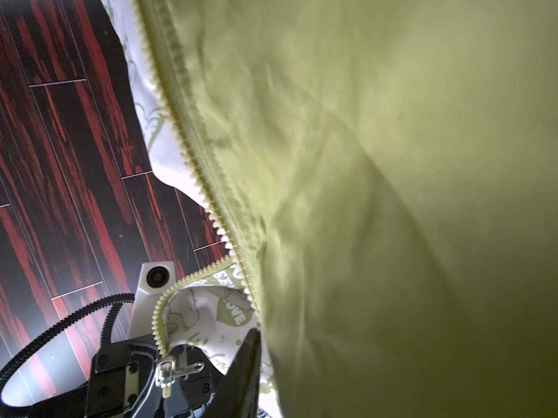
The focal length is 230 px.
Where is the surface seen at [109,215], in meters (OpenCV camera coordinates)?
(-0.432, 0.014, 0.617)

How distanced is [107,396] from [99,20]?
0.738m

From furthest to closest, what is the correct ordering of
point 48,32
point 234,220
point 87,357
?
point 87,357, point 48,32, point 234,220

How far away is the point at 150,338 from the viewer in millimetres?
228

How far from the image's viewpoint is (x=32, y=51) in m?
0.549

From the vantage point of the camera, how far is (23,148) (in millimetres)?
559

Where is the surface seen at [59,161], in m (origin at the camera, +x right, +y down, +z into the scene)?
(-0.521, -0.106, 0.579)

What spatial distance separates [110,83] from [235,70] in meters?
0.708

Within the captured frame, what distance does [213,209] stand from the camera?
0.091m

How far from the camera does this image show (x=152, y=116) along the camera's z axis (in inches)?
4.23

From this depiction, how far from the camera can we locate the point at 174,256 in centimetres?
66.8

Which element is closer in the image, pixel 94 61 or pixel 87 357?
pixel 94 61

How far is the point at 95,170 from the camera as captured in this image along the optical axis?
600 mm

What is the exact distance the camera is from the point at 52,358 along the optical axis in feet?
2.004

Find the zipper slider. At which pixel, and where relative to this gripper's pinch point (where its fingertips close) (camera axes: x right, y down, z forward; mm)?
[165,373], offset (-83, 60, 76)

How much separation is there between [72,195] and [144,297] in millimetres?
506

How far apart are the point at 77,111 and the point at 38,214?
0.247 metres

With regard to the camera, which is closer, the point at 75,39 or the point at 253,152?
the point at 253,152
